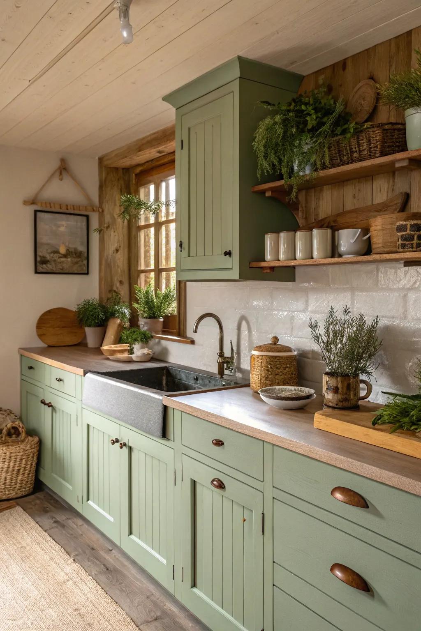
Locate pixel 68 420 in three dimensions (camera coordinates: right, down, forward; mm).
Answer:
(-866, 639, 3217)

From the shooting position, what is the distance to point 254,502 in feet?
5.81

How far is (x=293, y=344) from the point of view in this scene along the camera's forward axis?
2.50m

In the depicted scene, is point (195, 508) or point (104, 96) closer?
point (195, 508)

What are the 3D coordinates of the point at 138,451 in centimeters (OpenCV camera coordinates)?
(-34, 64, 248)

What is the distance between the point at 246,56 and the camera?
7.66 feet

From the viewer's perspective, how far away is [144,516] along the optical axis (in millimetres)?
2455

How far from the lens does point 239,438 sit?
71.9 inches

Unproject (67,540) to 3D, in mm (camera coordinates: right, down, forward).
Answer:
(-787, 1239, 2906)

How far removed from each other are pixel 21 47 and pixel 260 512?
2.12 m

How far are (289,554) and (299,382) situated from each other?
0.93 m

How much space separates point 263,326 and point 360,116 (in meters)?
1.07

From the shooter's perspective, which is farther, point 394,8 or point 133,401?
point 133,401

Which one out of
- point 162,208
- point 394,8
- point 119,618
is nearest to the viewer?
point 394,8

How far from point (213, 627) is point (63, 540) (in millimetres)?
1211

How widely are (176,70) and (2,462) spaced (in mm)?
2558

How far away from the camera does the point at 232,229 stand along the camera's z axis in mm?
2338

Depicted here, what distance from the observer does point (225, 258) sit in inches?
93.7

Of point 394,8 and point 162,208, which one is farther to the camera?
point 162,208

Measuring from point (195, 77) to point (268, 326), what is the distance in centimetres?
129

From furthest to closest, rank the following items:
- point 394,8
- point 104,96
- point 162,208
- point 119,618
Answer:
point 162,208 > point 104,96 > point 119,618 > point 394,8

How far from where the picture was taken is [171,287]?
143 inches

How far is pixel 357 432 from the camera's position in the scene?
1.59 metres
